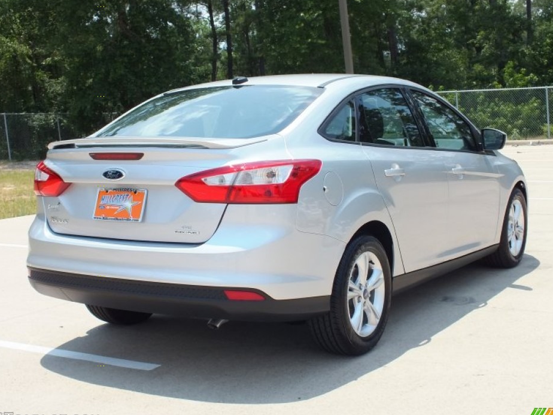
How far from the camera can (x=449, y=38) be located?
46949mm

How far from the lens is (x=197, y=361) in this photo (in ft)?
14.4

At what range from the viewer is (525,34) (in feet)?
160

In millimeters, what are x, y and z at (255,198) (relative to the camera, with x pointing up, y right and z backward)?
(46, -107, -3689)

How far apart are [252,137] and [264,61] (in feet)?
137

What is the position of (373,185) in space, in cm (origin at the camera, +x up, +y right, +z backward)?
(13, 60, -439)

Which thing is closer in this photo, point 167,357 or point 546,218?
point 167,357

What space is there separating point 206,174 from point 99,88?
2851cm

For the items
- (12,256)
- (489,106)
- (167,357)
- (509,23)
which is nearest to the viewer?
(167,357)

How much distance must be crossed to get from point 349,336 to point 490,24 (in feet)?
139

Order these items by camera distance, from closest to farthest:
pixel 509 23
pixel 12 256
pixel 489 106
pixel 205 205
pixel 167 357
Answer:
pixel 205 205
pixel 167 357
pixel 12 256
pixel 489 106
pixel 509 23

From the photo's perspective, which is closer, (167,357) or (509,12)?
(167,357)

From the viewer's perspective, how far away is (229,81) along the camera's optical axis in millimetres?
5201

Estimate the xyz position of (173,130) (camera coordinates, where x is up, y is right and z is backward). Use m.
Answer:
(0.49, -0.65, -4.52)

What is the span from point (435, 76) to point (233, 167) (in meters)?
42.2

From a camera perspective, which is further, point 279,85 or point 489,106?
point 489,106

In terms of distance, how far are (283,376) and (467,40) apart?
4880cm

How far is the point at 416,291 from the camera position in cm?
601

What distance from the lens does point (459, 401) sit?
11.7 feet

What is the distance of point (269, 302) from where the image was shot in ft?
12.1

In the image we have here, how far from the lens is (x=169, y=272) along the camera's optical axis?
12.3ft

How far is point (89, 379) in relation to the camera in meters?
4.13

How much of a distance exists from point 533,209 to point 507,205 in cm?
407
